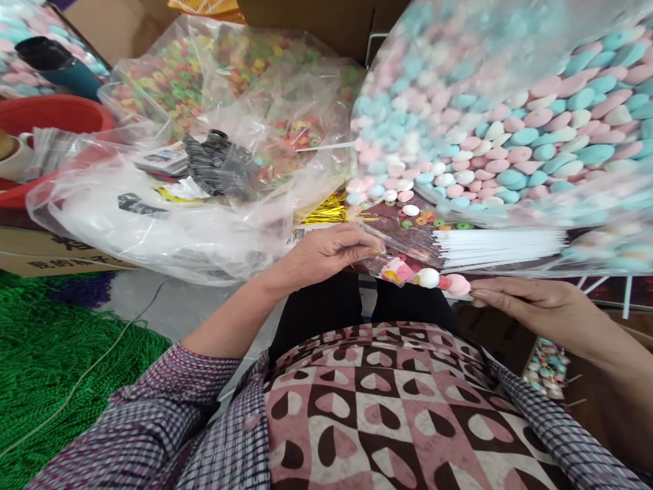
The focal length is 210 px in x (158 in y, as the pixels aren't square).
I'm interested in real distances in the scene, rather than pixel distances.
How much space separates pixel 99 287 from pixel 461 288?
55.78 inches

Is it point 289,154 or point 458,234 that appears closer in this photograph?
point 458,234

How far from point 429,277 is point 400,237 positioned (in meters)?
0.117

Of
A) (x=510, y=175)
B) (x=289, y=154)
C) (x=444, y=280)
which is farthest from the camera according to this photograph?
(x=289, y=154)

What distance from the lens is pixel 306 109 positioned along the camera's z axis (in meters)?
0.289

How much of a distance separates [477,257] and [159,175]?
0.488 metres

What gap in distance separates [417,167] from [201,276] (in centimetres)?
39.0

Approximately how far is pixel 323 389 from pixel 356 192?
0.325 meters

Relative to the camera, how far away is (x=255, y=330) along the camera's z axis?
0.819ft

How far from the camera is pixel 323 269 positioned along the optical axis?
21.4 centimetres

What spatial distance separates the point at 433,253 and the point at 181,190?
38.0cm

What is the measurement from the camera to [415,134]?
1.003 feet

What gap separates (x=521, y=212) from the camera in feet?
0.860

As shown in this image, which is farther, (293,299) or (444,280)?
(293,299)

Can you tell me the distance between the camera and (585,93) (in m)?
0.233

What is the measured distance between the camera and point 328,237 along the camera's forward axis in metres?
0.212

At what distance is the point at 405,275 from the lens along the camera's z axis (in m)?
0.225

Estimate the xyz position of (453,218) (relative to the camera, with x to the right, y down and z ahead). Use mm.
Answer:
(196, -54, 324)

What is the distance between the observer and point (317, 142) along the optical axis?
355 millimetres

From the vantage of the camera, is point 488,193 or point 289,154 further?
point 289,154

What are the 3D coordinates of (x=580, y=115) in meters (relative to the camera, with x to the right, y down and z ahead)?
(0.298, -0.201, 0.243)

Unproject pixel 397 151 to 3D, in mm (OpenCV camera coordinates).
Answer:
(108, -188, 320)

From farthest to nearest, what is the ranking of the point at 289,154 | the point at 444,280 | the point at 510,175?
the point at 289,154 > the point at 510,175 > the point at 444,280
